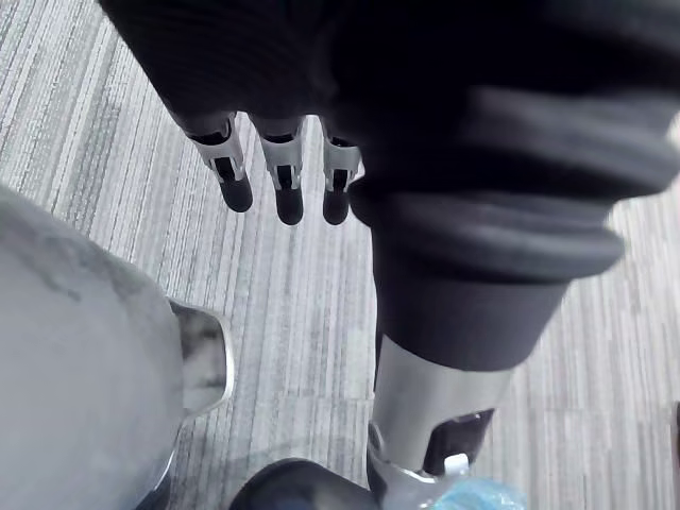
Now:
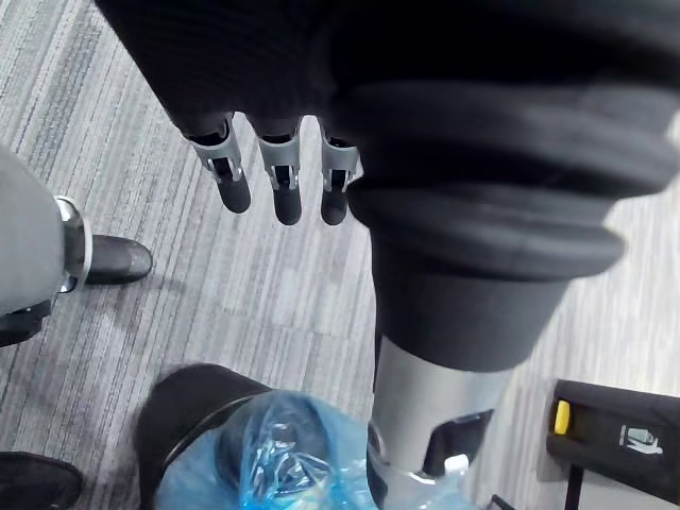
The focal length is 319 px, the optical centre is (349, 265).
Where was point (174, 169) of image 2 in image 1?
[214, 240]
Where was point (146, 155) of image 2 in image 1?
[182, 231]
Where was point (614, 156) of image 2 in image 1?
on the gripper
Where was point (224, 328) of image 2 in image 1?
[291, 416]
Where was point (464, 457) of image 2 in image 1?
on the gripper
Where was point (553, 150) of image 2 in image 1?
on the gripper
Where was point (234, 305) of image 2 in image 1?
[298, 384]
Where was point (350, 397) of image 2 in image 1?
hidden
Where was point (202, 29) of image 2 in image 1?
on the gripper
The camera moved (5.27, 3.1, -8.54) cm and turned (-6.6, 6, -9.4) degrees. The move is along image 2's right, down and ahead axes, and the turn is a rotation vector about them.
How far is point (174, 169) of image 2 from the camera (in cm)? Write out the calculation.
Match in image 1: (214, 240)
Lens distortion: small
Corrected for the turn = (214, 240) rotated by (6.6, -6, 9.4) degrees = (179, 174)
Parallax in x = 179 - 174 = 5 px, too small to triangulate
Depth ≈ 48.7 cm
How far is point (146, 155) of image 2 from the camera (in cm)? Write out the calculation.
Match in image 1: (182, 231)
Lens distortion: small
Corrected for the turn = (182, 231) rotated by (6.6, -6, 9.4) degrees = (144, 157)
Parallax in x = 144 - 146 = -2 px, too small to triangulate
Depth ≈ 46.6 cm
